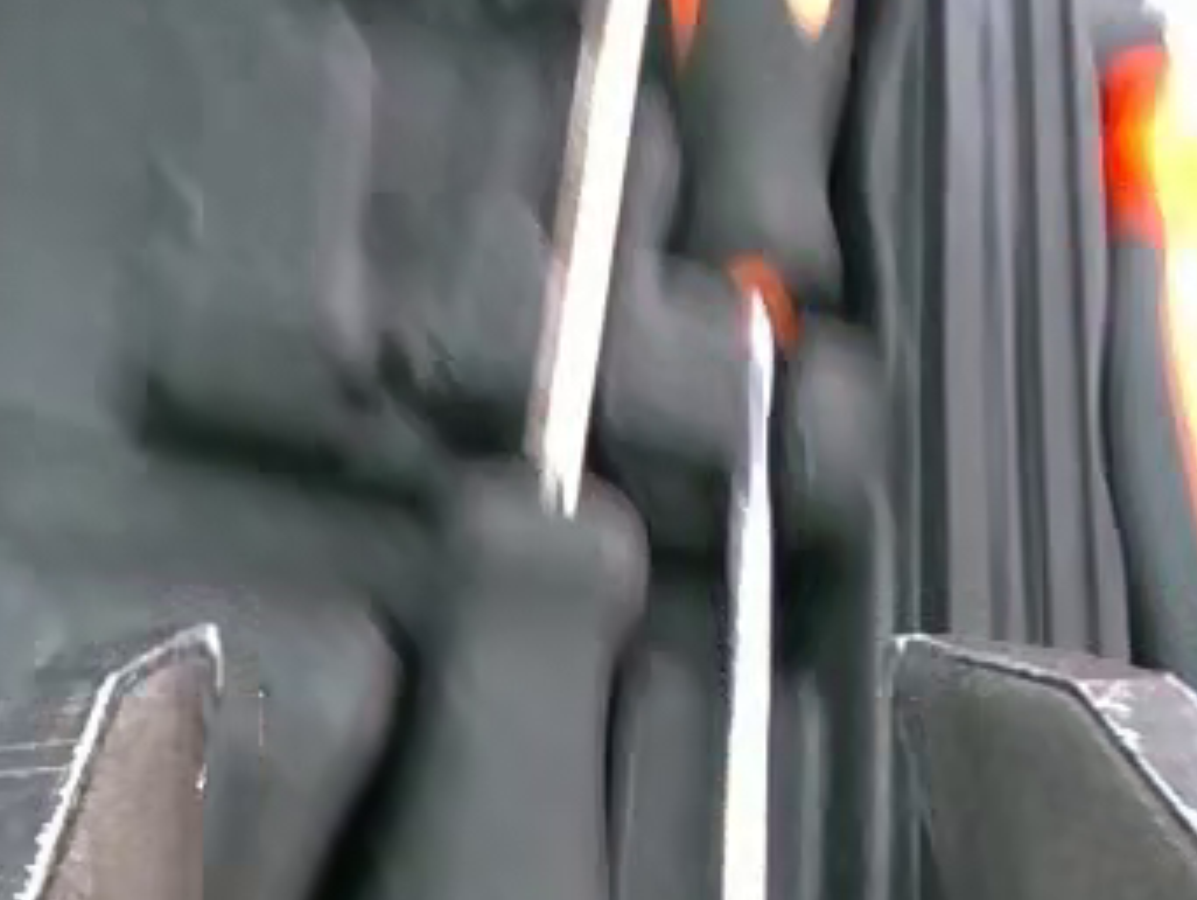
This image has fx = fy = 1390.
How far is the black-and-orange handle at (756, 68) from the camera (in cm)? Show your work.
Real size ≈ 2.1 cm
Edges: (677, 68), (848, 68)
Size in pixels = 848 - 677 = 171 px
Distance = focal length × real size / size in pixels = 1390 × 2.1 / 171 = 17.1 cm
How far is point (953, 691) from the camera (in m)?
0.10
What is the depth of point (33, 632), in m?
0.13
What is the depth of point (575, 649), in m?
0.13
